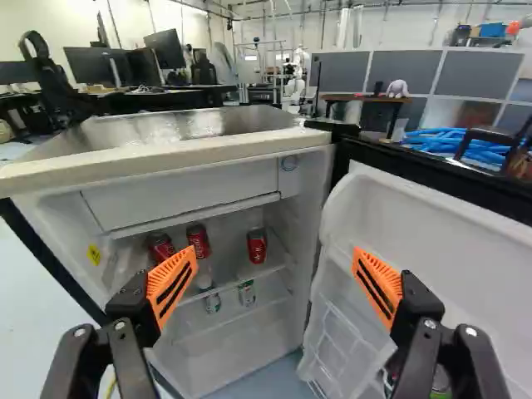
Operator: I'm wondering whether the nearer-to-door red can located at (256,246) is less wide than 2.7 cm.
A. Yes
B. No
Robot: B
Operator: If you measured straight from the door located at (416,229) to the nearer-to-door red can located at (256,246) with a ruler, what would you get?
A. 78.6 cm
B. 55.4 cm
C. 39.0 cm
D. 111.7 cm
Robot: C
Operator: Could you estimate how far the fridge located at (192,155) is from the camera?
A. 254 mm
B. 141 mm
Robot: A
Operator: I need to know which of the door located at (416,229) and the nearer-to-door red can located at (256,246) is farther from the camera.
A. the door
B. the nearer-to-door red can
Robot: B
